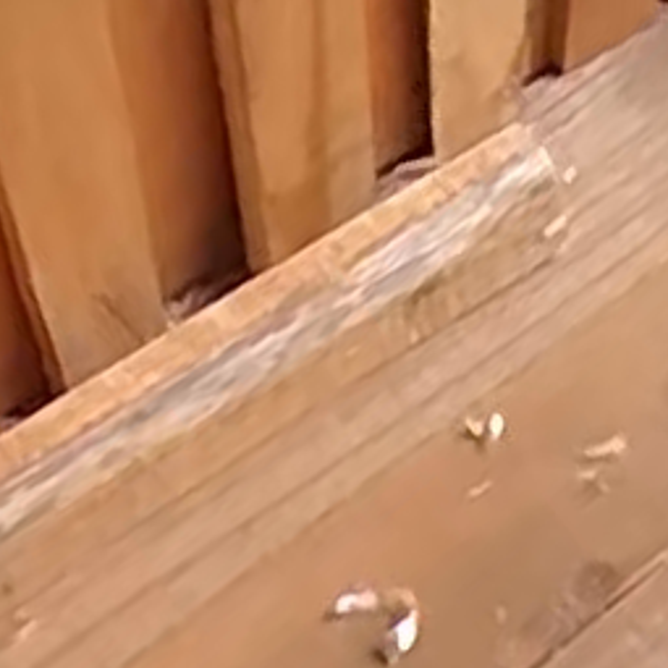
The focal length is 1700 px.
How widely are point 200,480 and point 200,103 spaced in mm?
138

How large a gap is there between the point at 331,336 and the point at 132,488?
0.297ft

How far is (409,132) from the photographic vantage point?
2.360 feet

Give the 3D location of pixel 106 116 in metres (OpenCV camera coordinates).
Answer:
(-0.078, -0.075, 0.592)

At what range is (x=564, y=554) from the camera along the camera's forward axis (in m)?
0.62

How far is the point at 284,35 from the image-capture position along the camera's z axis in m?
0.61

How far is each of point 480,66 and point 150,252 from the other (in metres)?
0.17

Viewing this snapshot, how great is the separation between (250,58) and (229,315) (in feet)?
0.31

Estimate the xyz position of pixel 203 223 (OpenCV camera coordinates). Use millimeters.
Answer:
(-50, -42, 660)

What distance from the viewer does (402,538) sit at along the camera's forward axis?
626mm

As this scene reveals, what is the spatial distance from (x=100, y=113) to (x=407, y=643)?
0.21 m

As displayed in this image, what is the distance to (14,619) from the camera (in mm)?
612

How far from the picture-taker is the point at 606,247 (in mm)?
705

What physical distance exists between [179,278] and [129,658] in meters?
0.15

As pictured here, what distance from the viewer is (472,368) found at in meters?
0.67

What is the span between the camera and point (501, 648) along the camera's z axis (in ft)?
1.97

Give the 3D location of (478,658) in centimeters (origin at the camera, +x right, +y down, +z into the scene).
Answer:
(5.1, 11.4, 59.8)

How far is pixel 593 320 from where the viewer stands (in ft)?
2.24
